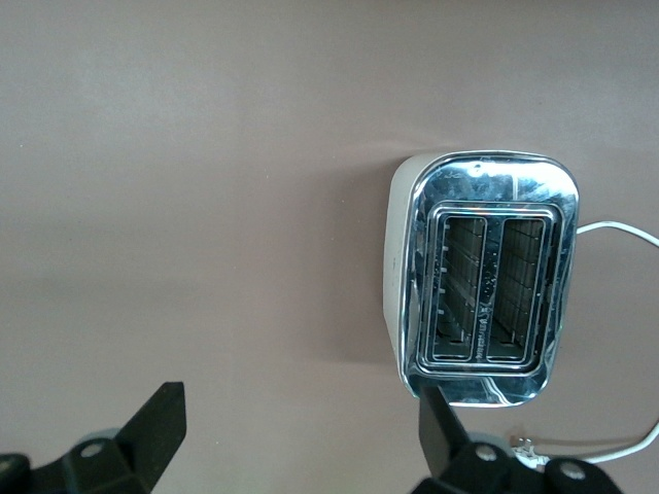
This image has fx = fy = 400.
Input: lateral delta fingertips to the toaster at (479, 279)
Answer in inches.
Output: Right 5.8 inches.
